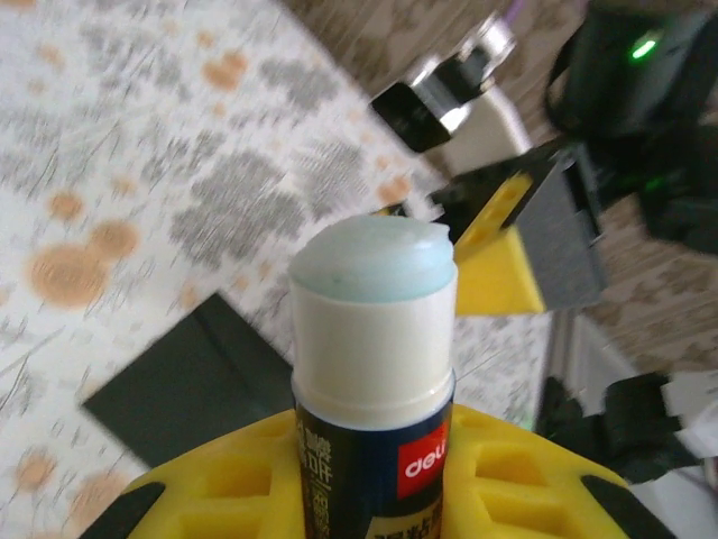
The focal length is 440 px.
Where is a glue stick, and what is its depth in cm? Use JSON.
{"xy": [373, 280], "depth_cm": 5.3}
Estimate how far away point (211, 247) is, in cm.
36.5
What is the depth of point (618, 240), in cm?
65.4
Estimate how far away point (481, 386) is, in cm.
49.0
